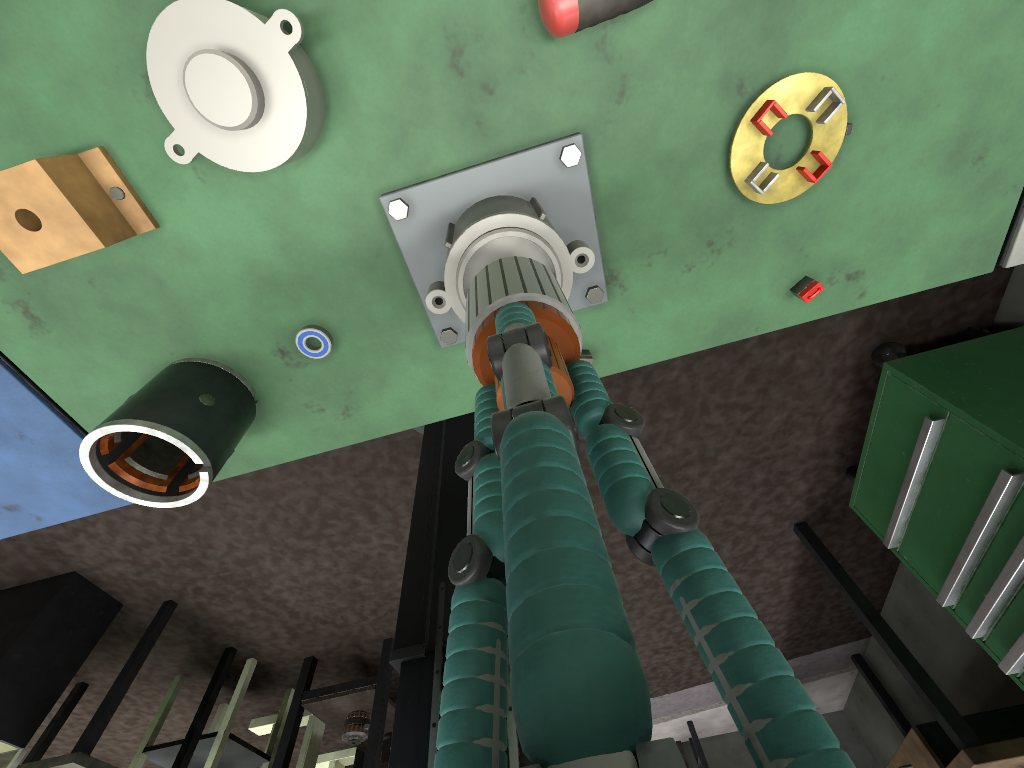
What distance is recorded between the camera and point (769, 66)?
0.926ft

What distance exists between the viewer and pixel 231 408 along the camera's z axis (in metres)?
0.348

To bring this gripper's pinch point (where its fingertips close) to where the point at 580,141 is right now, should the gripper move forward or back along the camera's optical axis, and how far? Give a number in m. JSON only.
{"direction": "forward", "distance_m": 0.112}

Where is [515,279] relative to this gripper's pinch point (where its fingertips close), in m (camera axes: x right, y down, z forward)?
(-0.006, -0.047, 0.023)

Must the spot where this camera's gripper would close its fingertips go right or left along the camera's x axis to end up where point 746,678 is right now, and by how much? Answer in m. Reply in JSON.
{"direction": "right", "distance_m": 0.039}

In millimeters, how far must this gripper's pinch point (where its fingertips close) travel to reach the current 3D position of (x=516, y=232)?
117

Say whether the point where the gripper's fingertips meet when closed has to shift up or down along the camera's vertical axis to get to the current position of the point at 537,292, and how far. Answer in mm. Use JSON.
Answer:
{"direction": "up", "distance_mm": 38}

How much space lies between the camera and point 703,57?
0.277 metres

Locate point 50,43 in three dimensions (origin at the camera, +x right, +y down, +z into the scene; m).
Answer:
(-0.264, -0.195, 0.248)

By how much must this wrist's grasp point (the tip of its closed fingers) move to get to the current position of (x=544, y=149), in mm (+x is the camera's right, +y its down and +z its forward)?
(14, -155, 113)

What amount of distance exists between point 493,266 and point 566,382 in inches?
3.54

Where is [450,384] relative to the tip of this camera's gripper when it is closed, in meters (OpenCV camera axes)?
(-0.064, 0.002, 0.219)

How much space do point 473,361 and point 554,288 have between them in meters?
0.052

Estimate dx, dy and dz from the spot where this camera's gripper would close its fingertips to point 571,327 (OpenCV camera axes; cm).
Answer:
(1.7, -2.3, 0.9)

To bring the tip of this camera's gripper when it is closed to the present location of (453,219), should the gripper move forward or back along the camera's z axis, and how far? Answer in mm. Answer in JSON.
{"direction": "forward", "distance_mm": 132}

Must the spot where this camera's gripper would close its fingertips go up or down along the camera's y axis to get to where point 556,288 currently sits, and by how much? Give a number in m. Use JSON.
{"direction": "up", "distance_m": 0.044}

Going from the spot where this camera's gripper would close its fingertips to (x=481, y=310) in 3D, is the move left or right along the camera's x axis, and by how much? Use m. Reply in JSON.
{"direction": "left", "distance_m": 0.021}

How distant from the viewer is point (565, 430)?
0.296 feet

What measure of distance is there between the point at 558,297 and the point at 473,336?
0.042m

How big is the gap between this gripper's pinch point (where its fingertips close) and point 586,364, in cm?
2.6
